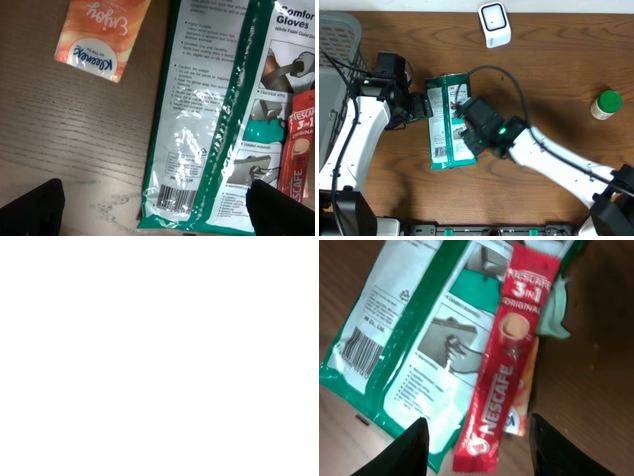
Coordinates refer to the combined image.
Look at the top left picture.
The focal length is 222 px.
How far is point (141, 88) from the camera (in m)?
0.205
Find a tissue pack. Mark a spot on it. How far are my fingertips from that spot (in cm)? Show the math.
Where the fingertips would meet: pixel (151, 191), depth ≈ 9.5 cm
Tissue pack: pixel (104, 31), depth ≈ 16.0 cm
Forward = object depth - fingertip depth = 16.0 - 9.5 = 6.5 cm
Right of the fingertips ≈ -3.4 cm
Down from the fingertips ≈ -9.3 cm
Total distance = √(forward² + right² + down²) = √(6.5² + (-3.4)² + (-9.3)²) = 11.8 cm
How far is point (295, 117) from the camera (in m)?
0.192
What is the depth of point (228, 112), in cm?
18.6
